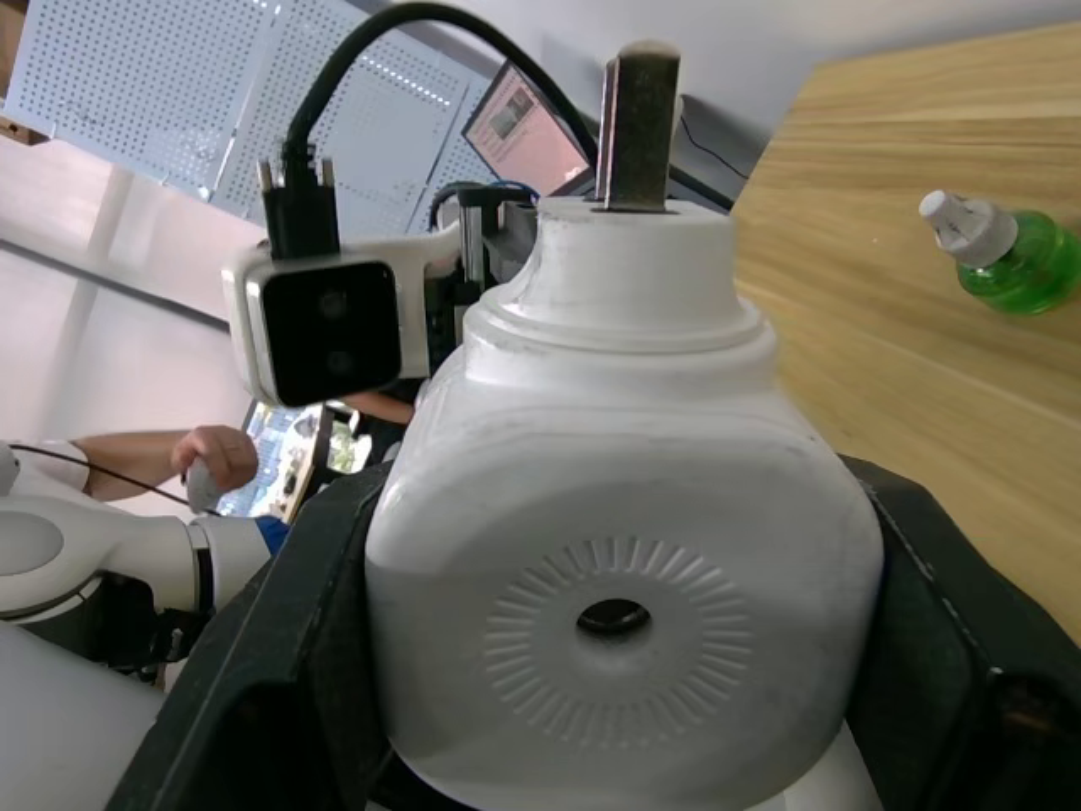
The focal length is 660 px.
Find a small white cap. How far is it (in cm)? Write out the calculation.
Position in the image: (973, 228)
Opposite edges: (923, 201), (1005, 251)
Size in the image = sqrt((1005 - 923)^2 + (251 - 201)^2) = 96 px
Real size: about 4.2 cm
Distance from the camera = focal length * real size / size in the image = 660 * 4.2 / 96 = 28.9 cm
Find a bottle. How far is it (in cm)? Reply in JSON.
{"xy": [1019, 261], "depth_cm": 29.4}
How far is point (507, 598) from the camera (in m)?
0.069
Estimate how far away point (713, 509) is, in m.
0.065
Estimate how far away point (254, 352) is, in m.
0.187
